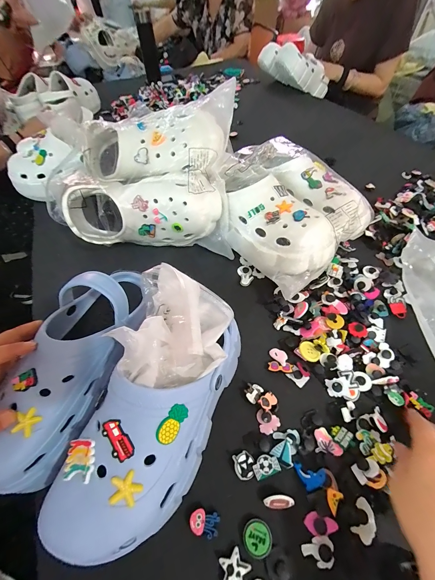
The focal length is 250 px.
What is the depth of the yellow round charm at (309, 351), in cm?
34.8
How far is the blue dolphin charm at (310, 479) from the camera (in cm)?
26.9
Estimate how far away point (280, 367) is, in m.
0.34
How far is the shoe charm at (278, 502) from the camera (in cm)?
25.6
